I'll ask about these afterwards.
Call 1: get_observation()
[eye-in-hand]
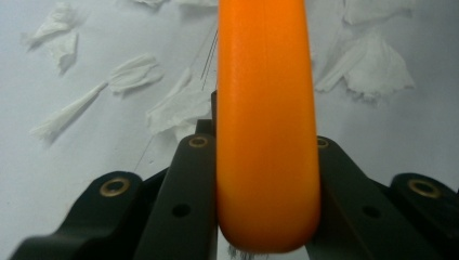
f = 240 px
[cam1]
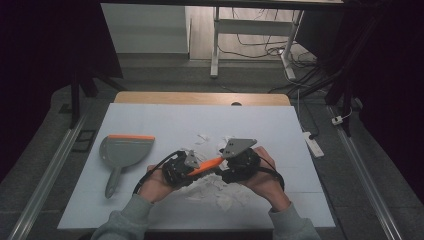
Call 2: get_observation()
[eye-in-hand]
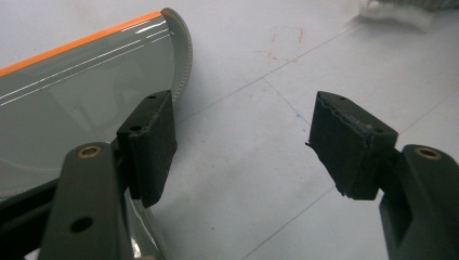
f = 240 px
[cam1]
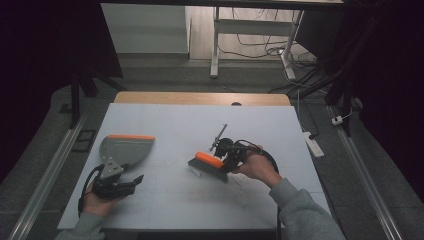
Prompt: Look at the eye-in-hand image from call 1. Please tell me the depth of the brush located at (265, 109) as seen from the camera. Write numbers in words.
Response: fifty-six millimetres

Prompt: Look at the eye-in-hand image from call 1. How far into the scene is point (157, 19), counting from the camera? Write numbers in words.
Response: one hundred ninety-six millimetres

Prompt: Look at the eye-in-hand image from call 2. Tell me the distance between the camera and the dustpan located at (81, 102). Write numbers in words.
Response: one hundred seventy-five millimetres

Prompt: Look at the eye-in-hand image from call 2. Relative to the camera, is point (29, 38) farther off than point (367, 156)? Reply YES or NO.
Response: YES

